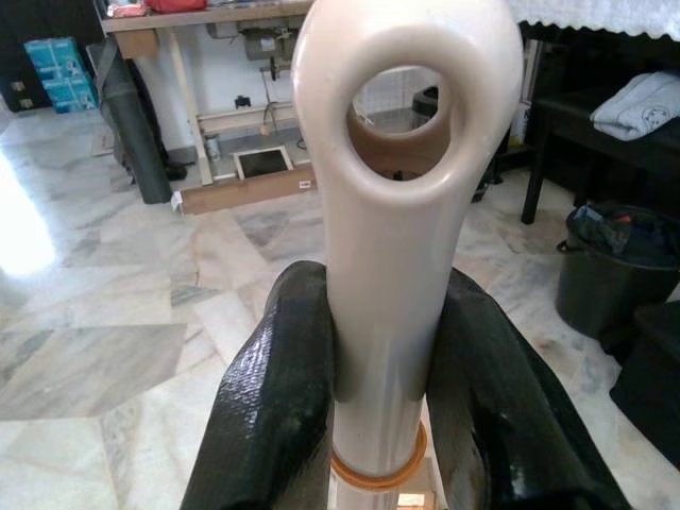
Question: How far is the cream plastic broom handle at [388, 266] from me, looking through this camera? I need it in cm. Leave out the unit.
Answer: 6.5

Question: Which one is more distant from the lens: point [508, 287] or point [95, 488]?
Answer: point [508, 287]

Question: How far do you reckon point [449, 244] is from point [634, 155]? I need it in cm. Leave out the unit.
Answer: 124.8

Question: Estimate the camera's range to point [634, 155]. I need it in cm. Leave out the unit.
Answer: 107.0

